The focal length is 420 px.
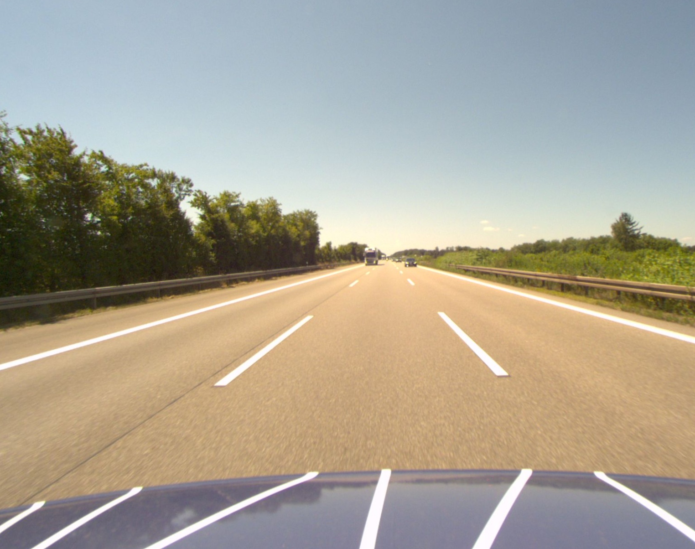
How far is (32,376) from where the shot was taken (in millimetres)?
6912

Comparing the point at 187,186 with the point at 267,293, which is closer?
the point at 267,293

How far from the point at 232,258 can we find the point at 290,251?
55.8 ft

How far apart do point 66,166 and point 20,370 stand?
12970 millimetres

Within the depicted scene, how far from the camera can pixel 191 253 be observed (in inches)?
1117

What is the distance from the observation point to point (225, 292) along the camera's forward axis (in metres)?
22.5

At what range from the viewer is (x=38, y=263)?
15881 mm

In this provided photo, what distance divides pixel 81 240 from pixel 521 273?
19481 mm

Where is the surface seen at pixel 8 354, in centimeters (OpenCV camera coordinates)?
(-652, 153, 884)

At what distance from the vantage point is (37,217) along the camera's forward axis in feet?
53.5

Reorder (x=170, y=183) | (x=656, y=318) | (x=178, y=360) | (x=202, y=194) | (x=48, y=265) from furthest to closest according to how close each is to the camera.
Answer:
(x=202, y=194) > (x=170, y=183) > (x=48, y=265) > (x=656, y=318) > (x=178, y=360)

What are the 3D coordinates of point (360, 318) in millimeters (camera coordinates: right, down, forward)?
(415, 1188, 11452)

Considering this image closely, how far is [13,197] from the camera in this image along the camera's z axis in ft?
49.3

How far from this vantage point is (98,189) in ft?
61.1

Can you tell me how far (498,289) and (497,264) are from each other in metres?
7.17

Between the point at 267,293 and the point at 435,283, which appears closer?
the point at 267,293

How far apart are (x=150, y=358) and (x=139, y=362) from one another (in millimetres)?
248

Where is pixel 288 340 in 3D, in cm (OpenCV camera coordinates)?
(-116, 136, 876)

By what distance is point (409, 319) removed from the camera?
1084 centimetres

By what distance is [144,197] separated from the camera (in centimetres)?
2335

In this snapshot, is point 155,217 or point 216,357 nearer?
point 216,357

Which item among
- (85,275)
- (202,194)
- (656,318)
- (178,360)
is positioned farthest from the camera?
(202,194)

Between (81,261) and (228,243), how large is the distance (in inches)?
575
